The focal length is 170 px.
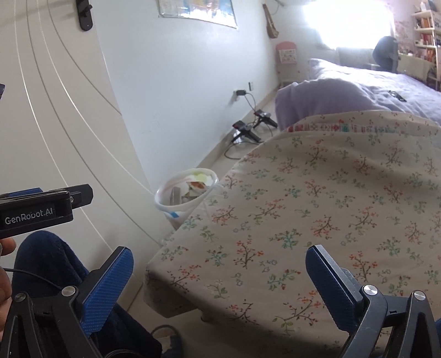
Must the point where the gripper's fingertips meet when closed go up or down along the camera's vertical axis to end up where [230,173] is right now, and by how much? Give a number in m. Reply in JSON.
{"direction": "up", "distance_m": 0.067}

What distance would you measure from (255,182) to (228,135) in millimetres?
1035

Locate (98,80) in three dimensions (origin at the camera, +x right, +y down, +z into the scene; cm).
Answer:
(-37.8, -32.1, 38.2)

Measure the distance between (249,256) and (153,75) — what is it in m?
0.872

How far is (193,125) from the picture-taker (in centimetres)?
102.8

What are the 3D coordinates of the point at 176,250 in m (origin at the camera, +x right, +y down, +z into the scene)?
(-0.089, 0.141, 0.339)

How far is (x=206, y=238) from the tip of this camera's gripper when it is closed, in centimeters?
23.9

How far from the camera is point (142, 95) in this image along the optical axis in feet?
2.221

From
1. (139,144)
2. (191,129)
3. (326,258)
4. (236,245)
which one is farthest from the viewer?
(191,129)

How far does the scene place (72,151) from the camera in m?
0.347

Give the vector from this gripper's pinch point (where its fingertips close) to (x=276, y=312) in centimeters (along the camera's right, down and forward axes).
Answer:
(8.3, 15.6, 7.1)

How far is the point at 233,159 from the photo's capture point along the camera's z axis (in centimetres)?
128.3

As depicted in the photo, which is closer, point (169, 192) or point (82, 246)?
point (82, 246)

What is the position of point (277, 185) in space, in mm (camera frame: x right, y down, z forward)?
(152, 7, 442)

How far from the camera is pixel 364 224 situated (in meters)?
0.271

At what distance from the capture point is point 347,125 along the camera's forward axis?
0.342 m

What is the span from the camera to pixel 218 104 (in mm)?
1260

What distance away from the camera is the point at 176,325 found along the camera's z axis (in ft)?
1.423

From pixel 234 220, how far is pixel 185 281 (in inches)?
6.61

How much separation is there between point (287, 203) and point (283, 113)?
26.8 centimetres

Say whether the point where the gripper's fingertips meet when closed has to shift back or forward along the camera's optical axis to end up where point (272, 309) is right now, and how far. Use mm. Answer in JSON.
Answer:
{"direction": "forward", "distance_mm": 77}

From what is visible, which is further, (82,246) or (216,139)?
(216,139)

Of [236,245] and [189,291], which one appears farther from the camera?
[236,245]

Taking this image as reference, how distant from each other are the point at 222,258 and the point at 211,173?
329mm

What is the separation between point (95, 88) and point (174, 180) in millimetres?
424

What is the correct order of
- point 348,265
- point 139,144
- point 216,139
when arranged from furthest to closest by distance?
point 216,139 > point 139,144 > point 348,265

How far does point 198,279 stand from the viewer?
275 mm
